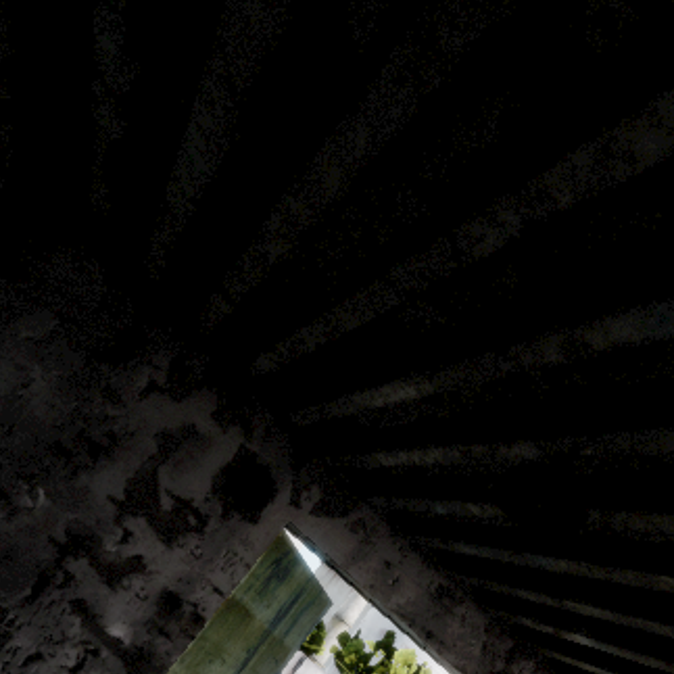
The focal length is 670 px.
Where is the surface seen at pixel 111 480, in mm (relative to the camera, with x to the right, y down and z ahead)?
(-1770, 1155, 5034)

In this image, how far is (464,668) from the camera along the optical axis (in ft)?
19.0

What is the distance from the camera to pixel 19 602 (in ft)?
15.1

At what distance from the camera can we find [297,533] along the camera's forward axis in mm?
5709

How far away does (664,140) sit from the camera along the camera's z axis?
174 cm

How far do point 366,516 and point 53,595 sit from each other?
2.65 metres

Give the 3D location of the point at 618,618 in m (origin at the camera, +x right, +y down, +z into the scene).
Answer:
(1.79, 1.81, 4.07)

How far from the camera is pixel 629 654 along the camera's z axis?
14.5 ft

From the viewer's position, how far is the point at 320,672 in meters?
31.5

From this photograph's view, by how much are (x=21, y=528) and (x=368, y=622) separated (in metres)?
72.4

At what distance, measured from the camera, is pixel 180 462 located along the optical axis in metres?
5.26

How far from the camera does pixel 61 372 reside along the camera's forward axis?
16.7ft

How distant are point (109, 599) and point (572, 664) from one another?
396cm

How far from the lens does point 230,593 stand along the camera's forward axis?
17.0ft

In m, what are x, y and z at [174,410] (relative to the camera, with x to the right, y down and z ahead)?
(-1.33, 0.63, 5.33)
